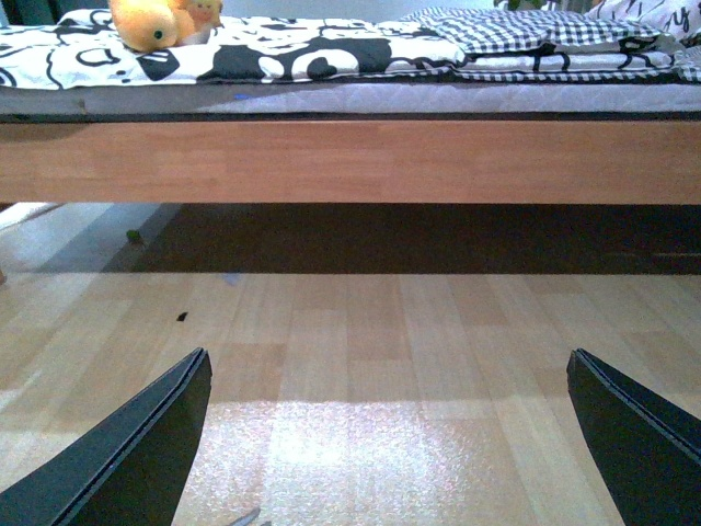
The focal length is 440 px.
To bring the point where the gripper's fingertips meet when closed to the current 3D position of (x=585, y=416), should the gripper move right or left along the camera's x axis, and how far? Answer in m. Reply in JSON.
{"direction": "right", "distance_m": 0.043}

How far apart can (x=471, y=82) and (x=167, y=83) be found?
1.853 feet

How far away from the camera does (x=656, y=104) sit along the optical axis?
0.82m

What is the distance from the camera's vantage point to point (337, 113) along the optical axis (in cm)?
83.4

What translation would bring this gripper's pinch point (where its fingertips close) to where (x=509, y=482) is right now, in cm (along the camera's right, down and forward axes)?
(22.1, 28.7, 52.1)

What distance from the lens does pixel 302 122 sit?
0.81 m

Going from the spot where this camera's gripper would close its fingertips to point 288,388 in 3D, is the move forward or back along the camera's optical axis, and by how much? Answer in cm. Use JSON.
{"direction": "forward", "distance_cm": 70.1}

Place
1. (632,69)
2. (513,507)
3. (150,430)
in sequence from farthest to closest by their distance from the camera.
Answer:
(632,69) > (513,507) > (150,430)

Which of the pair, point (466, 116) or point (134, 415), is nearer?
point (134, 415)

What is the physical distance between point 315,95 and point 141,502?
82.3 cm

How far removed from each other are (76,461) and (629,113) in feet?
3.32

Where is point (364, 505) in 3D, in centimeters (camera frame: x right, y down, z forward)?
(1.9, 32.9, 59.8)

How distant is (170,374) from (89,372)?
0.89 metres

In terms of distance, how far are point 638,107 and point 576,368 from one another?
94.0 centimetres

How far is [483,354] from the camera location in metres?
0.87

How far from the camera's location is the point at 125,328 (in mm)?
937

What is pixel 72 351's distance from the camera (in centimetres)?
87.7

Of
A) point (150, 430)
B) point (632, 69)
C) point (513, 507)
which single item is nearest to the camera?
point (150, 430)

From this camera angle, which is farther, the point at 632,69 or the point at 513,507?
the point at 632,69

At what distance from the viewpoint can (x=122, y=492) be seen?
69mm

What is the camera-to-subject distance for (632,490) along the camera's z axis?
8.2 centimetres

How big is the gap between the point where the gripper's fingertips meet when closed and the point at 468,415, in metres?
0.71

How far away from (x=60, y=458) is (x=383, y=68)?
2.741 feet

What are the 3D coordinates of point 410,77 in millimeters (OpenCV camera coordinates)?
(111, -356, 812)

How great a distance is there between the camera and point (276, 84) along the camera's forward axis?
0.81m

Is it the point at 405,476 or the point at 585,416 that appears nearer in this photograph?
the point at 585,416

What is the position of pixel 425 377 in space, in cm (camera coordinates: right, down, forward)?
(14.1, 20.8, 82.3)
